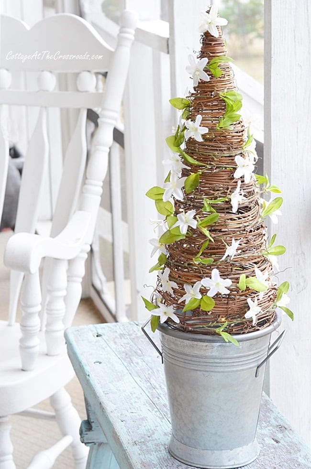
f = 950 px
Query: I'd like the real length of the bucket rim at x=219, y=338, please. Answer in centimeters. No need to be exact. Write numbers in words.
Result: Nineteen centimetres.
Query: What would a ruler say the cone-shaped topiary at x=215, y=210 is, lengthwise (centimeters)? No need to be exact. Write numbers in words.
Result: Fifty-five centimetres.
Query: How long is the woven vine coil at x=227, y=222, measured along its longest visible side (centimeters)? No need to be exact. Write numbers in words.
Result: Fifty-one centimetres.
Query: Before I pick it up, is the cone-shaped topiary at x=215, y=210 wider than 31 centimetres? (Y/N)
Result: N.
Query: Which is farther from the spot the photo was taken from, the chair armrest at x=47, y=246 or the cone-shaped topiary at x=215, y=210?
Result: The chair armrest.
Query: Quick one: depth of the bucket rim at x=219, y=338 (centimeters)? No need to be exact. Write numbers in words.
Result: One hundred fifty-seven centimetres.
